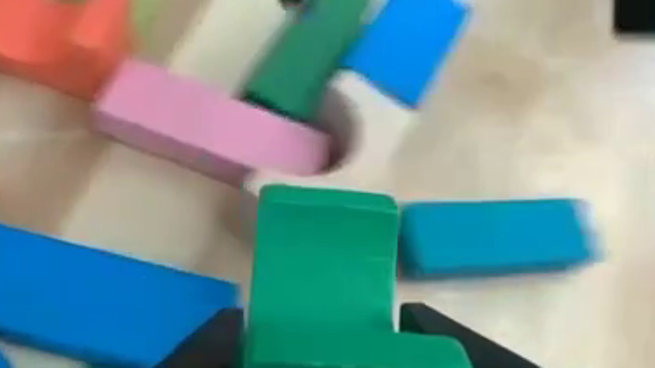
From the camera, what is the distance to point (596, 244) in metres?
0.21

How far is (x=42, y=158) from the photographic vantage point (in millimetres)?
175

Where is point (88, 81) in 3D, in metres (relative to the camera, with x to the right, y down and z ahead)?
(-0.079, -0.034, 0.182)

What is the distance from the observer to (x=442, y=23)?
8.79 inches

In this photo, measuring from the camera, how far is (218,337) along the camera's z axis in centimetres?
8.8

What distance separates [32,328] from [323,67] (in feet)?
0.43

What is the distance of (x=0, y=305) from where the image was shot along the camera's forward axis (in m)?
0.14

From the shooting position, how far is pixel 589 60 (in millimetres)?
289

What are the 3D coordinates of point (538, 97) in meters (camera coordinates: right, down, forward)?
(0.091, -0.037, 0.264)

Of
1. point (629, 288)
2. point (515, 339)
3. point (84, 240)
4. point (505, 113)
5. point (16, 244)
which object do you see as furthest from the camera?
point (505, 113)

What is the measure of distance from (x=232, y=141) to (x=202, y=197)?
0.02 meters

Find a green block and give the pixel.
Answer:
[331, 353]

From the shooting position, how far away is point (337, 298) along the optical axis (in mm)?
97

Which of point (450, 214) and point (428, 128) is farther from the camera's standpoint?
point (428, 128)

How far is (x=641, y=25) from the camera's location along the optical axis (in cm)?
10.9

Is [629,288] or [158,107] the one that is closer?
[158,107]

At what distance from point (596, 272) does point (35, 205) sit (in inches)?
7.95

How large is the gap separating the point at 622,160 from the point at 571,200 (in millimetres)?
58
